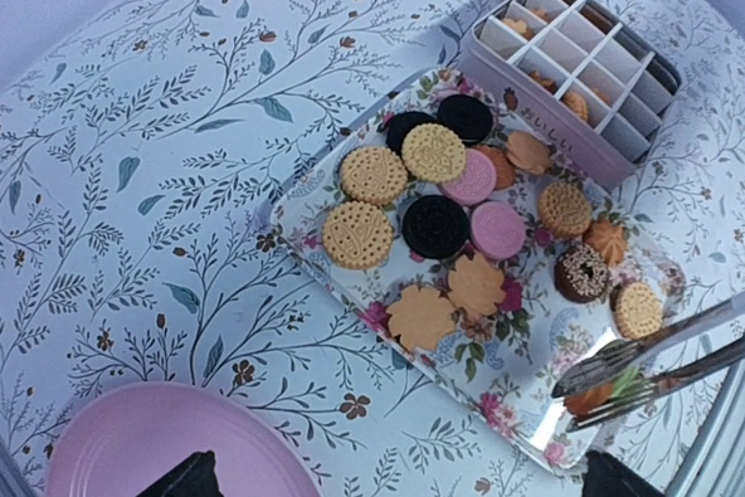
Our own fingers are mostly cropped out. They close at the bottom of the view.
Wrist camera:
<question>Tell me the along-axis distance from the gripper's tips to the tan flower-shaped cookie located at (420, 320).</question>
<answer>16.9 centimeters</answer>
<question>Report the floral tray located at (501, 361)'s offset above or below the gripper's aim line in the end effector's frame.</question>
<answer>down 9.7 centimeters</answer>
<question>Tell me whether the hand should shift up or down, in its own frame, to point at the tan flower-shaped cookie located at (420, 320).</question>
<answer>down</answer>
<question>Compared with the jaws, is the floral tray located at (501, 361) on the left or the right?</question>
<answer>right</answer>
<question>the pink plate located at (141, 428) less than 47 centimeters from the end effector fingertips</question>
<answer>yes</answer>
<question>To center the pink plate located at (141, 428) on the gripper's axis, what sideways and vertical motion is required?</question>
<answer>left 16.5 centimeters and down 10.5 centimeters</answer>
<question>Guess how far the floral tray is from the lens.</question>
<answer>28.8 centimeters</answer>
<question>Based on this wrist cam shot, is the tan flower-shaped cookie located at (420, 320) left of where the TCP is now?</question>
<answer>no</answer>
